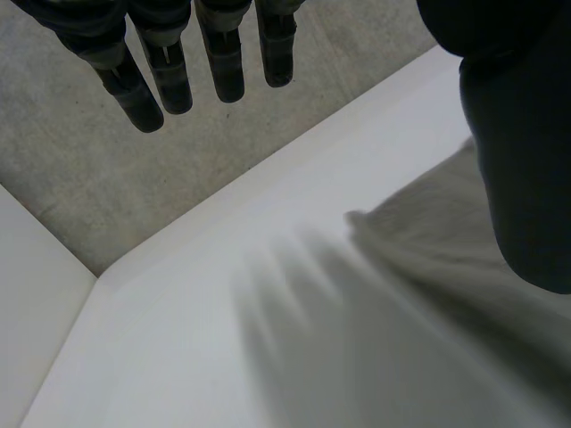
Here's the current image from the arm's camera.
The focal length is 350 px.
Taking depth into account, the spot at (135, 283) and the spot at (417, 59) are 61.2 centimeters apart.
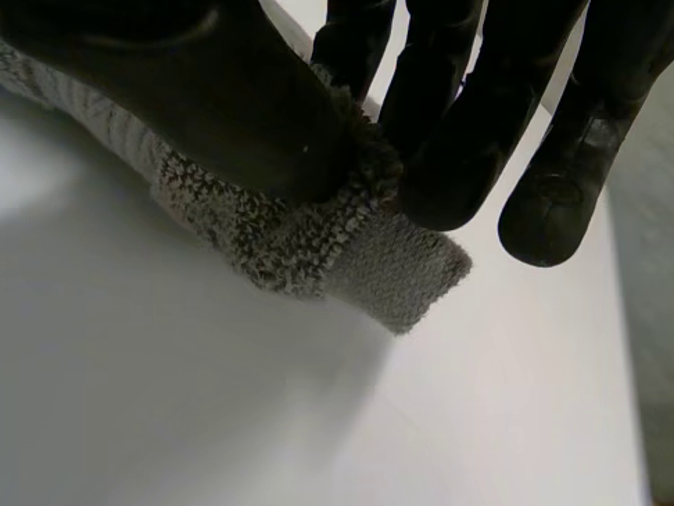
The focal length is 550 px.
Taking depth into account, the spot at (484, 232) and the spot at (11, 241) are 23.5 centimeters apart.
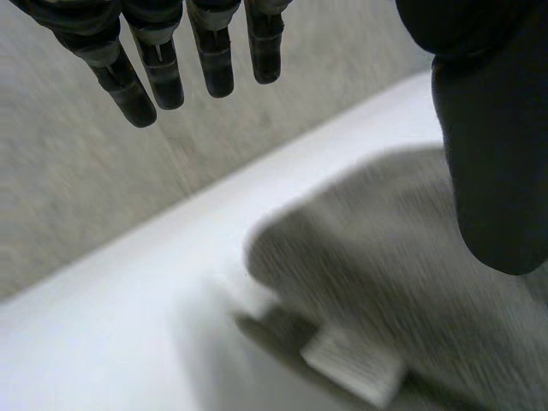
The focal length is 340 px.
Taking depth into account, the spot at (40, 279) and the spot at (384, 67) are 86.0 centimeters apart.
